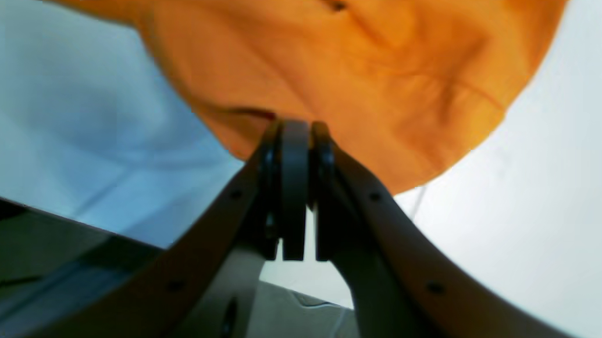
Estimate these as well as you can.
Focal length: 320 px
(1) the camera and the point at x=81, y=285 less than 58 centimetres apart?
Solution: yes
